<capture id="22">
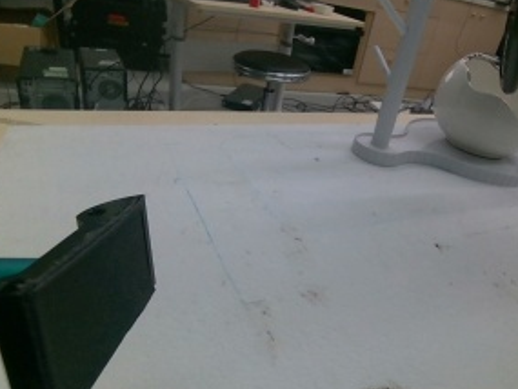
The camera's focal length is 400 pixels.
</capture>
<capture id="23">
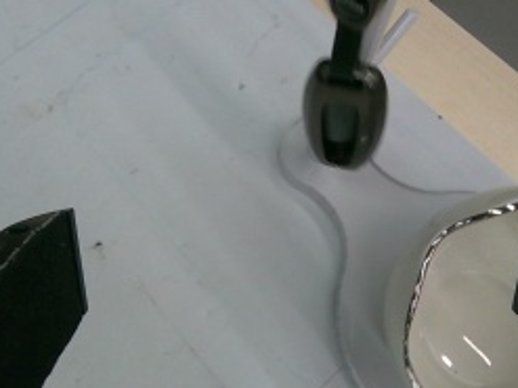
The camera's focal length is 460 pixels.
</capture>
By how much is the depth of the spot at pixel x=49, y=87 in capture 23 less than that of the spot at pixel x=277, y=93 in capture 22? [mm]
1284mm.
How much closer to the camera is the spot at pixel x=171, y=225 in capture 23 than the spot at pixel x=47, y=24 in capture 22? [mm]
2112mm.
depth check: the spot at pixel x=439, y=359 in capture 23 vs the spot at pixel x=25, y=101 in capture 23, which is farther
The spot at pixel x=25, y=101 in capture 23.
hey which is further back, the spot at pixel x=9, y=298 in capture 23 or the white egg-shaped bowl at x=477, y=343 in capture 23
The white egg-shaped bowl at x=477, y=343 in capture 23.
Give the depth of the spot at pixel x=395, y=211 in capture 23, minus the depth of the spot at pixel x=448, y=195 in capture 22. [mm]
-92mm.
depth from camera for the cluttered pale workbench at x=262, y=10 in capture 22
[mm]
Around 1589mm.
